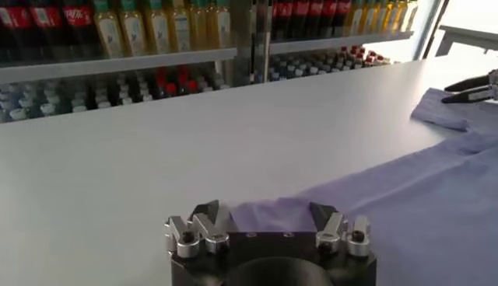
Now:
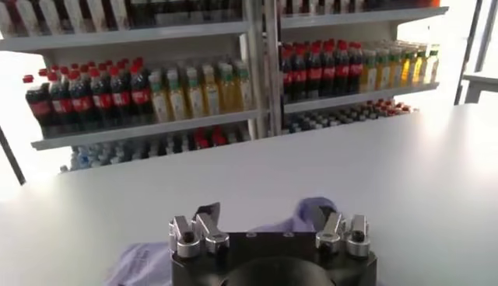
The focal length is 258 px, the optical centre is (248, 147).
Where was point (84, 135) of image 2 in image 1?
out of view
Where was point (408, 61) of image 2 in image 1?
[391, 4]
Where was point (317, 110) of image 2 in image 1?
[291, 54]
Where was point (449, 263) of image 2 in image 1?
out of view
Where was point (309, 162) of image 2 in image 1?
[358, 113]
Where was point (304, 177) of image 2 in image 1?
[365, 133]
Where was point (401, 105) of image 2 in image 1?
[375, 54]
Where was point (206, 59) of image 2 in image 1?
out of view
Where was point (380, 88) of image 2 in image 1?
[363, 32]
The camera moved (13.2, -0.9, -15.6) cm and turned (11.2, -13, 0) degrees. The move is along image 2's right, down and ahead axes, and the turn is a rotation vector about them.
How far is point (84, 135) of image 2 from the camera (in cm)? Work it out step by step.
Same point in image 1: out of view, so can't triangulate
Estimated depth ≈ 97.8 cm
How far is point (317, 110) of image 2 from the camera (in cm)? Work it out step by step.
Same point in image 1: (291, 54)
Lens distortion: small
Corrected for the turn = (291, 54) rotated by (-11.2, 13, 0) degrees = (351, 104)
Disparity in x = 351 - 317 = 34 px
Pixels from centre = 351 - 248 = 103 px
Depth = (focal length · move right - pixels from centre · move ahead) / disparity = (258 · 13.2 - 103 · (-15.6)) / 34 = (3405.6 - (-1606.8)) / 34 = 5012.4 / 34 = 147.4 cm
